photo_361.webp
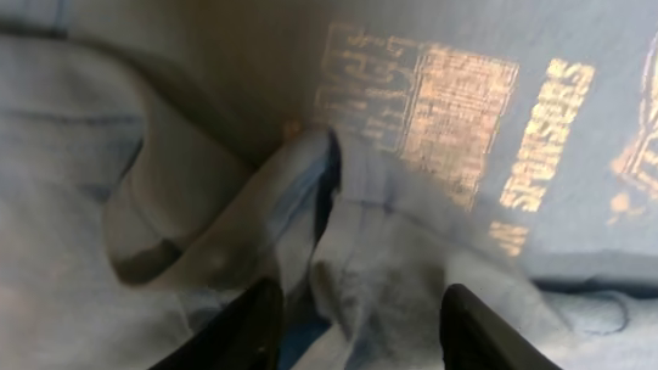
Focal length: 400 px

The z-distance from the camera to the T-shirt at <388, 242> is 102 millimetres.
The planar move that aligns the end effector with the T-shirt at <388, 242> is 7 millimetres to the right and 8 millimetres up.
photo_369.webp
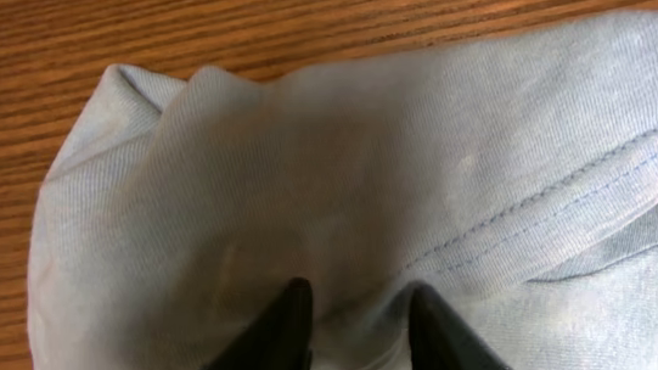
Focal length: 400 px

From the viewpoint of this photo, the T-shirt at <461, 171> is 93 millimetres away.
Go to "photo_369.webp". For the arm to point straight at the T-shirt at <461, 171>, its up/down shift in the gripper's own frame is 29 millimetres up.
